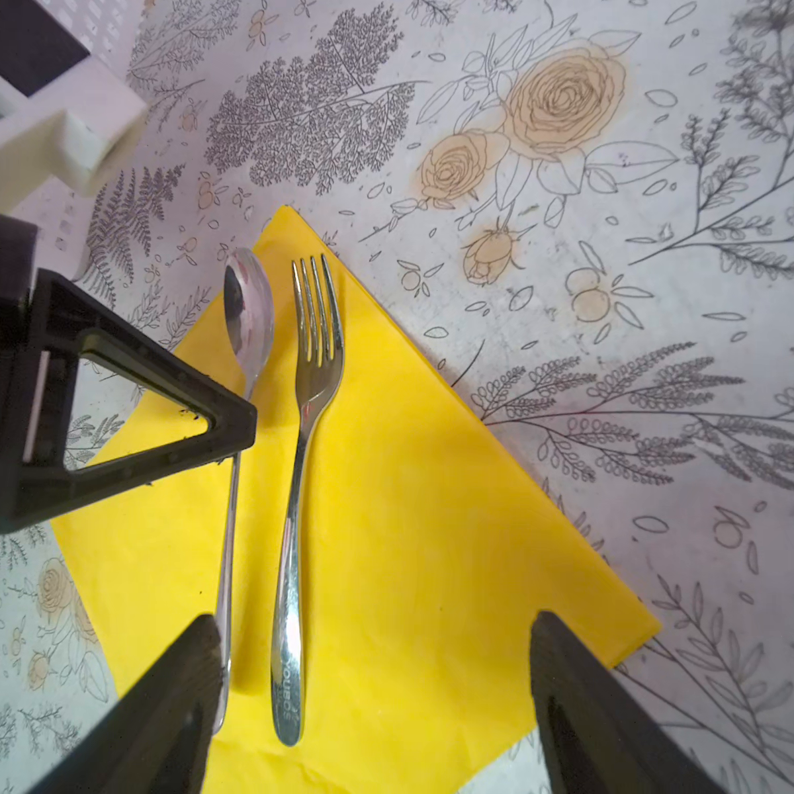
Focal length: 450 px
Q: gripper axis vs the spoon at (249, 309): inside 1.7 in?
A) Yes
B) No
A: B
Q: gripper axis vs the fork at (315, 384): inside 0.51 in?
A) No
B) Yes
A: A
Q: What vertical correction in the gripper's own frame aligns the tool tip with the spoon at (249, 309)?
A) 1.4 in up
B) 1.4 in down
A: A
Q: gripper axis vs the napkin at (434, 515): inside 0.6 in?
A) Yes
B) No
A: B
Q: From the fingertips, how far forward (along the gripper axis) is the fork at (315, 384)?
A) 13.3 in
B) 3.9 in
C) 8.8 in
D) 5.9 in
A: B
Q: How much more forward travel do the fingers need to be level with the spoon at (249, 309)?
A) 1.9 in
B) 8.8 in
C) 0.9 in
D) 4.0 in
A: D
